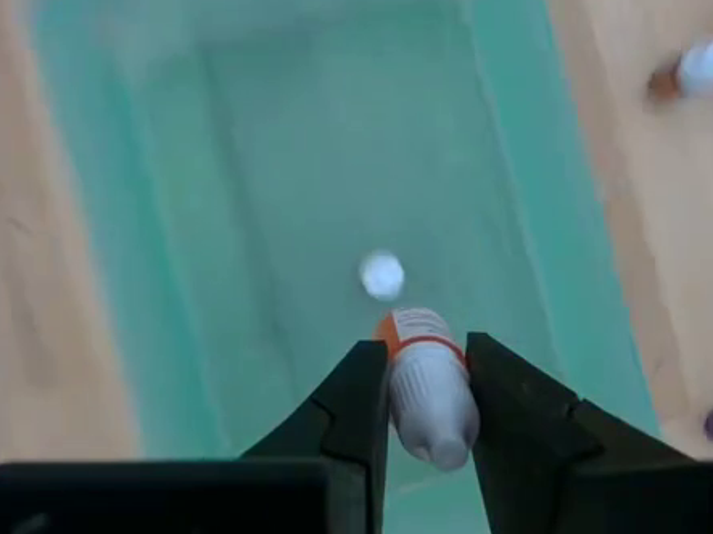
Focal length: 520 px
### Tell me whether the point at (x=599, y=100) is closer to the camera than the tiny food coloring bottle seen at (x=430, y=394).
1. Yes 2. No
2. No

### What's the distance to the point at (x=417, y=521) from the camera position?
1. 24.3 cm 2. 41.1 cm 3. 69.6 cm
1. 24.3 cm

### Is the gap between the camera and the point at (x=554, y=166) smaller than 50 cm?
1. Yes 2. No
1. Yes

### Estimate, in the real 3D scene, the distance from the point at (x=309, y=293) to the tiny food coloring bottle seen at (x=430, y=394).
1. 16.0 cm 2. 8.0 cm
1. 16.0 cm

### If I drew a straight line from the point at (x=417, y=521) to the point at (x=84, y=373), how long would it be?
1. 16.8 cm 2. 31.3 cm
1. 16.8 cm

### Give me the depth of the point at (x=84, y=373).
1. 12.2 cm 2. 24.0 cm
2. 24.0 cm

